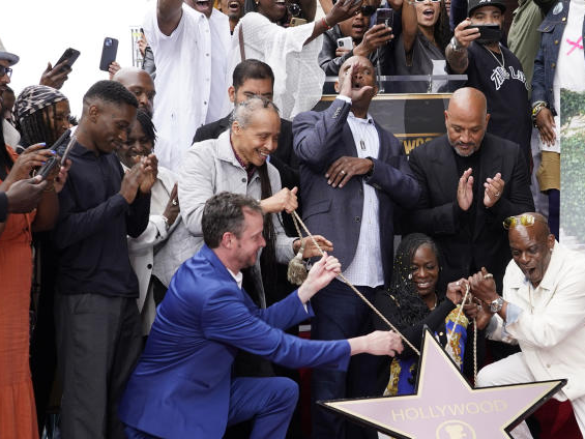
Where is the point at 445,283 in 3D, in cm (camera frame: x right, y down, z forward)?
(87, 36, 539)

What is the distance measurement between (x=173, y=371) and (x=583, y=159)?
284 cm

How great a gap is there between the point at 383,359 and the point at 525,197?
4.39 ft

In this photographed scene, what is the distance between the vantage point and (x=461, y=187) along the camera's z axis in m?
5.26

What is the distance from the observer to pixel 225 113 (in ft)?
21.4

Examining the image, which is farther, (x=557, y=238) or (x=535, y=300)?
(x=557, y=238)

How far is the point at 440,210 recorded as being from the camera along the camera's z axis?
541 centimetres

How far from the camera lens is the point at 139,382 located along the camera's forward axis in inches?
177

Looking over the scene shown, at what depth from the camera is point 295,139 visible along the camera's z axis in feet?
17.6

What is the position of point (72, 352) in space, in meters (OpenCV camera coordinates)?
(-1.01, 0.61, 4.45)

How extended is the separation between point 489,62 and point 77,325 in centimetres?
341

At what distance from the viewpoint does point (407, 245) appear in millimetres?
5251

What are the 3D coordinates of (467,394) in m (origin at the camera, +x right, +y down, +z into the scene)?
(0.80, 0.80, 4.29)

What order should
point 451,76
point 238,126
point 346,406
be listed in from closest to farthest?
point 346,406
point 238,126
point 451,76

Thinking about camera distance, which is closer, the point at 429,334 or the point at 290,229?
the point at 429,334

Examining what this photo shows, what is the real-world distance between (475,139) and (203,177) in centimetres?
160

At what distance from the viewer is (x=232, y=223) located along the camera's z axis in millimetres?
4438

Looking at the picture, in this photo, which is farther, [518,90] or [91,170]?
[518,90]

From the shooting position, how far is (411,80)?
6447mm

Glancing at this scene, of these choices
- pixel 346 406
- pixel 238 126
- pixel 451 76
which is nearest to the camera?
pixel 346 406

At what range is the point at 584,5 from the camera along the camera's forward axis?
21.1 feet

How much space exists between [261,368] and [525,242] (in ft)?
5.10

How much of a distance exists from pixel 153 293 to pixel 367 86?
1658mm
